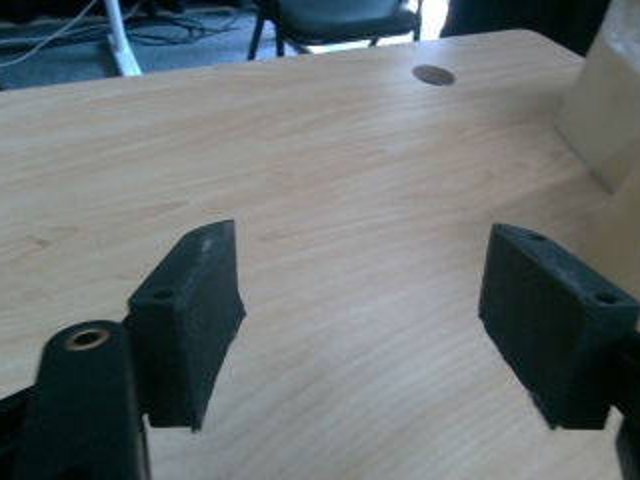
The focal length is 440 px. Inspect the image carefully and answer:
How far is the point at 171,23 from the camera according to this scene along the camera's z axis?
6.109 feet

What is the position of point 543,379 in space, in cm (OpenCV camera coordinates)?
(4.3, 2.7, 8.3)

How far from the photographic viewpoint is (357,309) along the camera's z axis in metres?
0.27

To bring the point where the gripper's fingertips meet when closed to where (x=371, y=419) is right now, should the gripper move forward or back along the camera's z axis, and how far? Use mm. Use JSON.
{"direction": "forward", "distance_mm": 107}

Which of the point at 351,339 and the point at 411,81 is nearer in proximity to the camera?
the point at 351,339

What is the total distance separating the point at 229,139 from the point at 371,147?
12.3 cm

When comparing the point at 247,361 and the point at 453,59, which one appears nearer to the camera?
the point at 247,361

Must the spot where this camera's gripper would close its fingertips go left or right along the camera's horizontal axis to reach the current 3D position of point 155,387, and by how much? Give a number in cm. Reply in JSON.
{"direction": "left", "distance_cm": 3.9}

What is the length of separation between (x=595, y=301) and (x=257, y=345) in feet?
0.64

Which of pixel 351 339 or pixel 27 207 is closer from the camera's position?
pixel 351 339

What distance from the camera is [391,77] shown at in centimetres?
47.8

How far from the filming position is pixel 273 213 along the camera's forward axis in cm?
31.4

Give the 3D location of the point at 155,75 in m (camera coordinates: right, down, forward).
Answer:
(-0.163, -0.164, 0.429)

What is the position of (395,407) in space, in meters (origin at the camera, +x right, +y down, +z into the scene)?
(0.039, 0.087, 0.226)

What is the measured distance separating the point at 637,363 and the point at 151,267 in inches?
10.02

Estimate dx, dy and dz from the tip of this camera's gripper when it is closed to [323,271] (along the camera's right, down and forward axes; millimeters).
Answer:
(-8, 13, 169)

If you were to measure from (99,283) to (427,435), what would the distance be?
0.666 feet

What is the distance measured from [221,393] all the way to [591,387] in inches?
7.23

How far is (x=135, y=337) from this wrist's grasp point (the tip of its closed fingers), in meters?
0.06

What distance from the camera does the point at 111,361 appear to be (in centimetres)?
6.3

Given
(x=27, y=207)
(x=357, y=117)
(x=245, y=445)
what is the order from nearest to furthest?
1. (x=245, y=445)
2. (x=27, y=207)
3. (x=357, y=117)

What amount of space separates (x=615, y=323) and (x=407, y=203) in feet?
0.88

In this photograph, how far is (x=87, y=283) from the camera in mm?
257

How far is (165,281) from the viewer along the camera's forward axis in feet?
0.26

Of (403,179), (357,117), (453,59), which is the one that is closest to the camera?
(403,179)

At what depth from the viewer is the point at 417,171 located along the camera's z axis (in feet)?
1.20

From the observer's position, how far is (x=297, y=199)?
327mm
